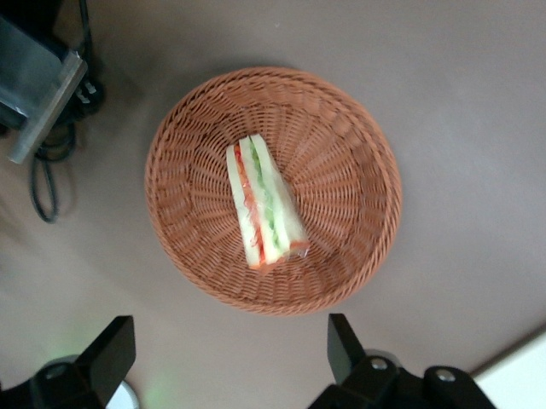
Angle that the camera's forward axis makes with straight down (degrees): 21
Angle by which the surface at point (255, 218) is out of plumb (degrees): 46
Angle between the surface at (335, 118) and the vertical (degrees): 29
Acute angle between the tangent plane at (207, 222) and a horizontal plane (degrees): 7
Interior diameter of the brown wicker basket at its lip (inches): 10.8
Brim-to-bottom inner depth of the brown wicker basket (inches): 1.7
